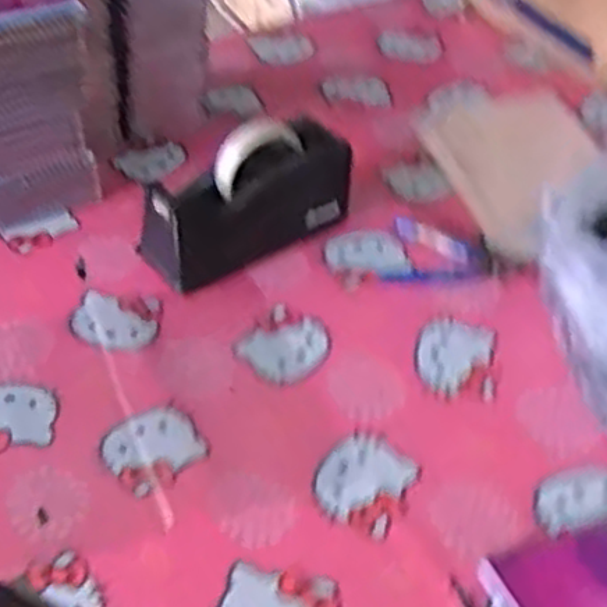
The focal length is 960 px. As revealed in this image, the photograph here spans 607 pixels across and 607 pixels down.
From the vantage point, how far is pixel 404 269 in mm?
941

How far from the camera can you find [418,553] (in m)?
0.710

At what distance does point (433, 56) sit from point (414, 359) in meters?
0.596

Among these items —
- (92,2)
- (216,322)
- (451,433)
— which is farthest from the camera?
(92,2)

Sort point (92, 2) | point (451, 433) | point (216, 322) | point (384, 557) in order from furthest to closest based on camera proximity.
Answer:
point (92, 2), point (216, 322), point (451, 433), point (384, 557)

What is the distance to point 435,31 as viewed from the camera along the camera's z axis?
1358 millimetres

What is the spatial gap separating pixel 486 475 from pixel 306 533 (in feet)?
0.491

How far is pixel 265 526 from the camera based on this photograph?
28.10 inches

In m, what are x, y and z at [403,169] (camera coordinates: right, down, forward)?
(0.106, -0.147, 1.071)

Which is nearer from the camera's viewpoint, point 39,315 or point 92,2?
point 39,315

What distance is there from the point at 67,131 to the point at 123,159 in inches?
4.33

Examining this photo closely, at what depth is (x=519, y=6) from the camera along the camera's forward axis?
1.344 m

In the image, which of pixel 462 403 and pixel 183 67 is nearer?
pixel 462 403

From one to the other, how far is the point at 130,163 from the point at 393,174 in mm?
287

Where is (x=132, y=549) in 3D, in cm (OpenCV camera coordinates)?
(-12.6, 18.1, 69.7)

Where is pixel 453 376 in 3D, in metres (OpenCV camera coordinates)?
(0.124, 0.062, 0.836)

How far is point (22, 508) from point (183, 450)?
13.4cm

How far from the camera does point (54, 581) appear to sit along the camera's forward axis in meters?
0.673

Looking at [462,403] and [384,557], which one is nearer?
[384,557]

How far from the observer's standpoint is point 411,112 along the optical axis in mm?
1157

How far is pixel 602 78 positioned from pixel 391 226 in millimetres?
394

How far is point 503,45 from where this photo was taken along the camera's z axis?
1276 mm

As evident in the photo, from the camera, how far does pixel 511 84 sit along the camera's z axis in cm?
127.6
